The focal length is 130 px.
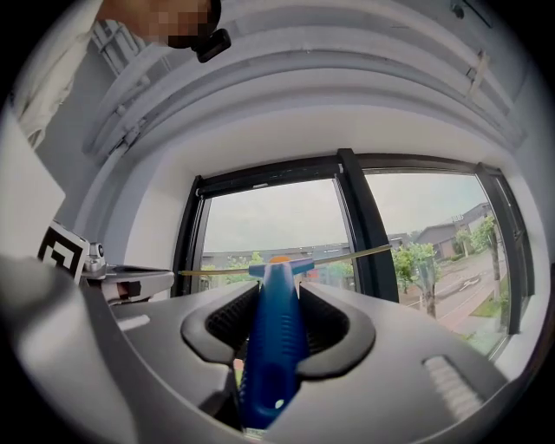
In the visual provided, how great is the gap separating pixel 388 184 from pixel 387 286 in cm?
56.0

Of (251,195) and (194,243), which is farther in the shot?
(251,195)

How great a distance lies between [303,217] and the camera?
0.670 metres

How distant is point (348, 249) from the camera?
22.55 inches

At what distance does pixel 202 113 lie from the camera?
55.7 centimetres

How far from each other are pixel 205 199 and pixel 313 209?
0.646 m

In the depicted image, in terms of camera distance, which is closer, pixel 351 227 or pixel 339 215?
pixel 351 227

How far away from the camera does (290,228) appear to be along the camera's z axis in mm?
669

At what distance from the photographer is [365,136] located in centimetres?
53.9

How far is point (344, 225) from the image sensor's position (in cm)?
57.4

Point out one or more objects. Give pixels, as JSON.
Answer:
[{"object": "blade", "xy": [347, 254]}, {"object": "blue handle", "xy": [273, 347]}]

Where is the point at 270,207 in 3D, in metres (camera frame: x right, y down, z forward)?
(-0.051, -0.064, 0.723)

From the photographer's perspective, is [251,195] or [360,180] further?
[251,195]

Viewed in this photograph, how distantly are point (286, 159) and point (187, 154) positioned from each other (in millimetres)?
558

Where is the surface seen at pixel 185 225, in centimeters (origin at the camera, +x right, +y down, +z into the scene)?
(-51.1, 3.6, 61.5)

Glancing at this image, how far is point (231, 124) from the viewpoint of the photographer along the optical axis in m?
0.480

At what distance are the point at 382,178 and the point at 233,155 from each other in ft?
2.801

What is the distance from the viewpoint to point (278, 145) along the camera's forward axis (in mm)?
613
